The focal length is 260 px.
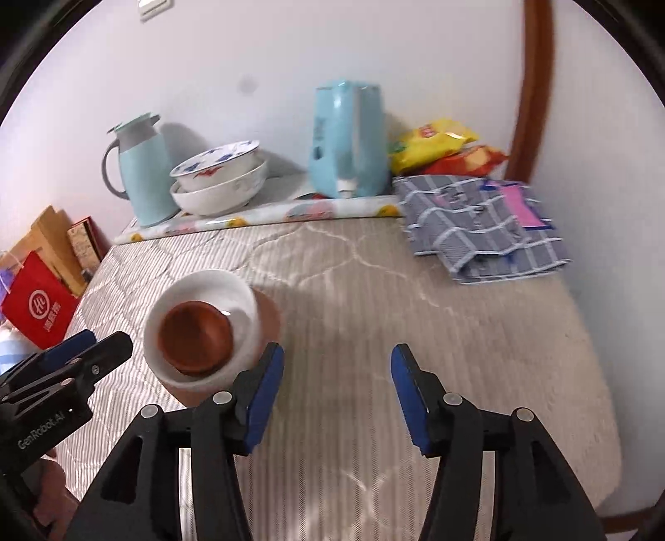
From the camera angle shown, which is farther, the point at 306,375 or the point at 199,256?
the point at 199,256

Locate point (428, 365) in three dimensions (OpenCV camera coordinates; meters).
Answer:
(0.093, 0.085, 0.243)

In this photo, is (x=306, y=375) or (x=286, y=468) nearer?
(x=286, y=468)

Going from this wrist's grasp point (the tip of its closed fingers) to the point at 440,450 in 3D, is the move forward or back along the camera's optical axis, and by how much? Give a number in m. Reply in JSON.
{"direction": "back", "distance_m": 0.068}

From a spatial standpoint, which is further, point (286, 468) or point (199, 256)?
point (199, 256)

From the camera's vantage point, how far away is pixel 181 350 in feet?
0.641

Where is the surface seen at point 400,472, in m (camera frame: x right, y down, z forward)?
(0.056, 0.167, 0.175)

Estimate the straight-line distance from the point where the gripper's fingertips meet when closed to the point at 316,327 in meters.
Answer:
0.155

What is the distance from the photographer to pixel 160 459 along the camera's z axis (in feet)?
0.147

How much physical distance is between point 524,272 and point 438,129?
304mm

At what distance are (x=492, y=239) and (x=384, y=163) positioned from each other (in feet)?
0.722

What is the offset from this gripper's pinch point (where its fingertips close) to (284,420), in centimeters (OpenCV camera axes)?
(-5.2, 9.3, 8.4)

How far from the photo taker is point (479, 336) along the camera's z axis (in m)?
0.259

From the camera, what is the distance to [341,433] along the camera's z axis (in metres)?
0.204

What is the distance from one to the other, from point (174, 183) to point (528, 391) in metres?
0.657

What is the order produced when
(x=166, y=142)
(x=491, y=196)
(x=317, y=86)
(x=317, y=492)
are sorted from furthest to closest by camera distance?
1. (x=166, y=142)
2. (x=317, y=86)
3. (x=491, y=196)
4. (x=317, y=492)

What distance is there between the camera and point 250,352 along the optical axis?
18.3 cm

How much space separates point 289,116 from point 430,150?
29.1 cm

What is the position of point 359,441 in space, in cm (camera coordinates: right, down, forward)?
(2.0, 14.2, 19.8)

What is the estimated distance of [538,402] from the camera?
0.195 meters

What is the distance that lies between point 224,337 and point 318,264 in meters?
0.171

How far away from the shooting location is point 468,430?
0.059 m

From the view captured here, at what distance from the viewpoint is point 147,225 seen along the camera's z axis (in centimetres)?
43.8

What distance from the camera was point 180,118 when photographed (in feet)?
1.325

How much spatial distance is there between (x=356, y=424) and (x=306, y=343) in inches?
4.01

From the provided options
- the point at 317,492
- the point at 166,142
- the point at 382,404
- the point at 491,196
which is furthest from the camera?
the point at 166,142

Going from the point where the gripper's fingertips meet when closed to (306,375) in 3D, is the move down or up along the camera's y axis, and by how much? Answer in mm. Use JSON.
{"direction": "down", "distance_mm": 57}
